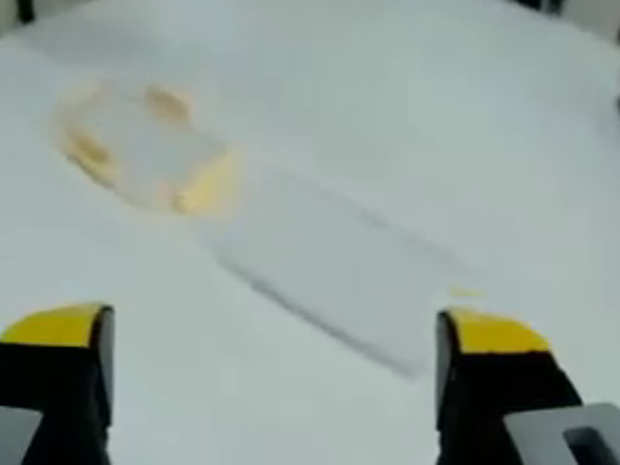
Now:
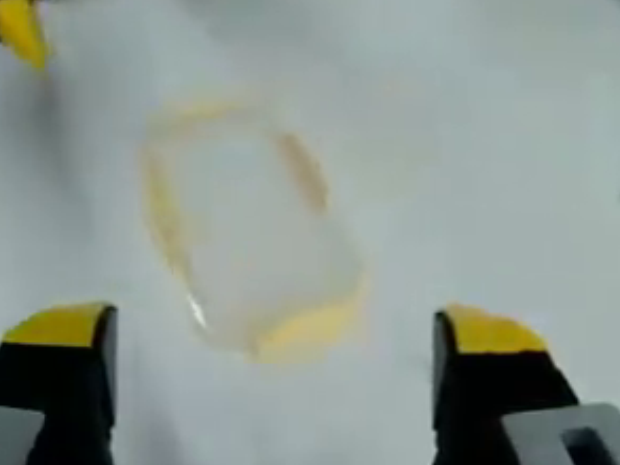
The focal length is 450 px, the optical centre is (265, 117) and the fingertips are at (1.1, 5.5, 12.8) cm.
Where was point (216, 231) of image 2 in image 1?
[126, 159]
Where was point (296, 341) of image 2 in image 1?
[206, 196]
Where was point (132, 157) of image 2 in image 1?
[46, 138]
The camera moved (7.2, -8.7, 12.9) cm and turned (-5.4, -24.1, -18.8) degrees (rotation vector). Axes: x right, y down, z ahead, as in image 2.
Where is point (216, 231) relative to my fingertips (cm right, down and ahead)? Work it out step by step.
Match in image 1: (126, 159)
Lens distortion: small
Corrected for the turn = (126, 159) rotated by (5.4, 24.1, 18.8) degrees = (318, 101)
Parallax in y = 101 - 231 = -130 px
Pixels from centre = 101 - 117 = -16 px
Depth = (focal length · move down - pixels from centre · move ahead) / parallax = (450 · (-8.7) - (-16) · 12.9) / (-130) = (-3915 - (-206.4)) / (-130) = -3708.6 / (-130) = 28.5 cm
Right of the camera ≈ -3.2 cm
Down from the camera ≈ 7.4 cm
From the fingertips = (right, down, depth) - fingertips = (-3.2, 7.4, 28.5) - (1.1, 5.5, 12.8) = (-4.3, 1.9, 15.7) cm
Between the fingers? no
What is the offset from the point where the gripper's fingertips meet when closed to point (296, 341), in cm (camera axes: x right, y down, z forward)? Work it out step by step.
Match in image 1: (206, 196)
Lens distortion: too large to triangulate
Depth ≈ 22.5 cm
Right of the camera ≈ 1.7 cm
Down from the camera ≈ 12.3 cm
From the fingertips = (right, down, depth) - fingertips = (1.7, 12.3, 22.5) - (1.1, 5.5, 12.8) = (0.6, 6.8, 9.7) cm
Between the fingers? no
